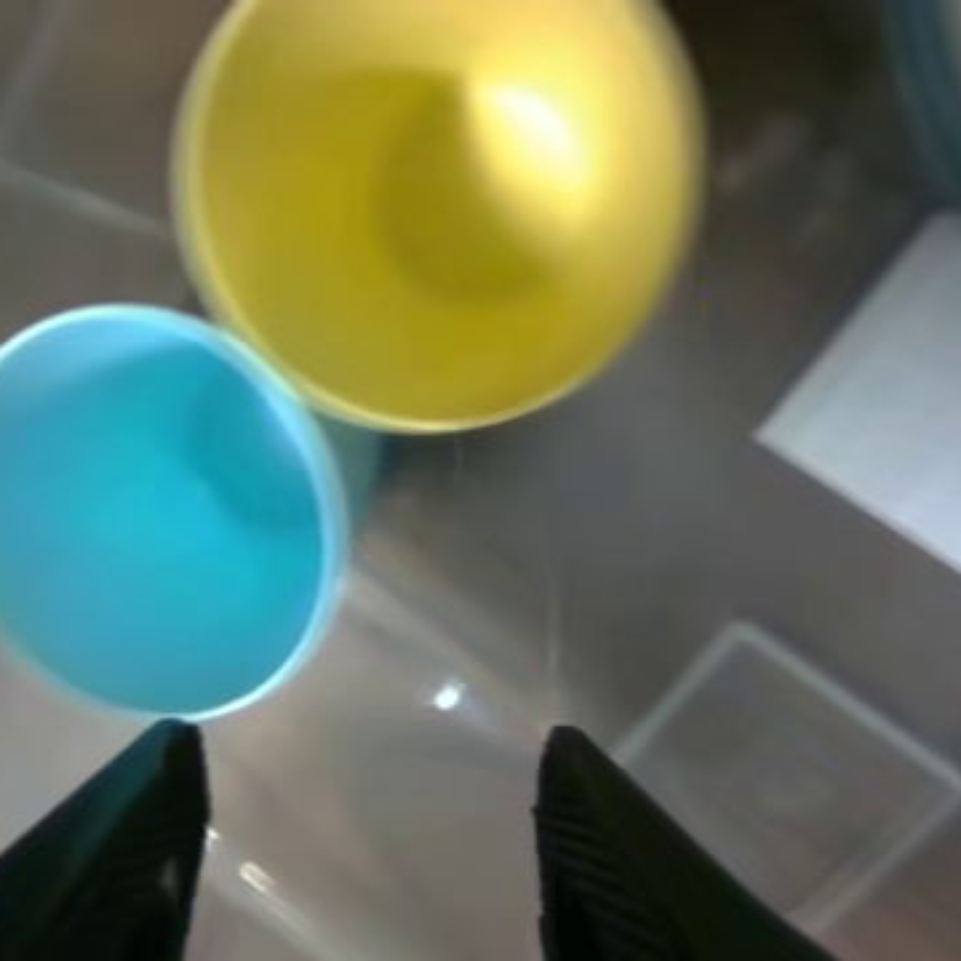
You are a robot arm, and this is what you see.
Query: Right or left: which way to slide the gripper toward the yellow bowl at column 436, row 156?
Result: From what I can see, right.
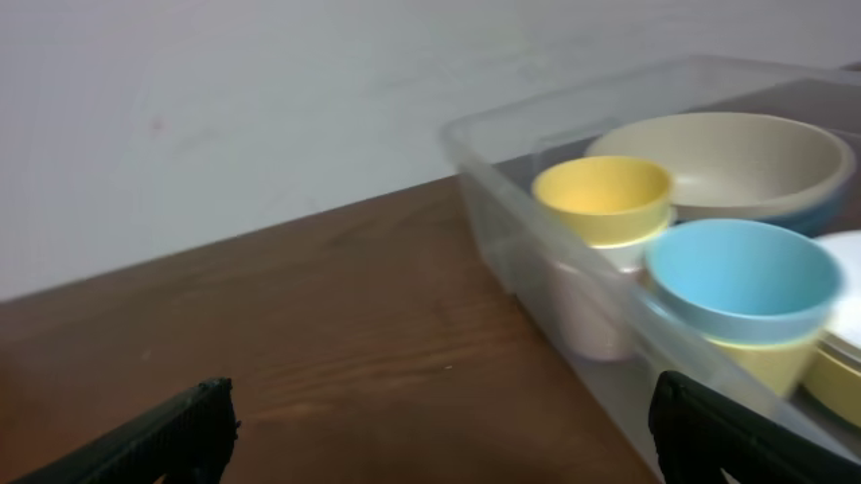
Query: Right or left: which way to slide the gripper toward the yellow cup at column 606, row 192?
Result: From what I can see, right.
